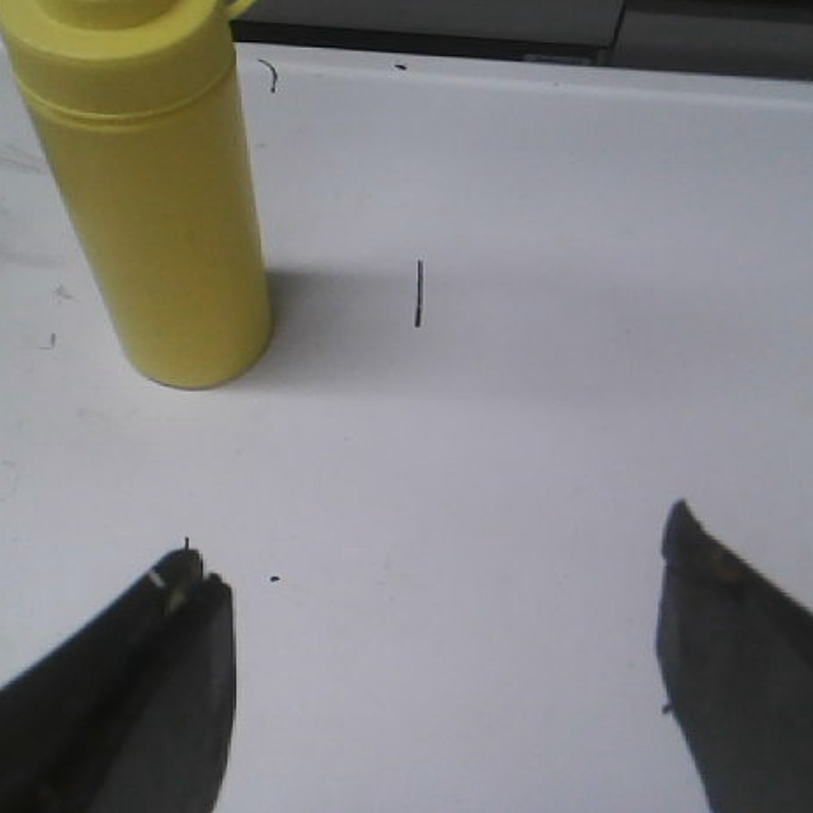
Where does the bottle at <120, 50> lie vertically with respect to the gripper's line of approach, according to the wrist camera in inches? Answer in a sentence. The TCP, moving up or down in the tool frame to center on the bottle at <120, 50>, needs to go 2.7 in up.
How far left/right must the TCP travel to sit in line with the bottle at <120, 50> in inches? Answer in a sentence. The sideways correction needed to align the end effector with the bottle at <120, 50> is 3.2 in to the left.
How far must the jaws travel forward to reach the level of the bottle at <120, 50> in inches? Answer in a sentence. Only counting the approach direction, the bottle at <120, 50> is forward of the fingertip plane by 5.6 in.
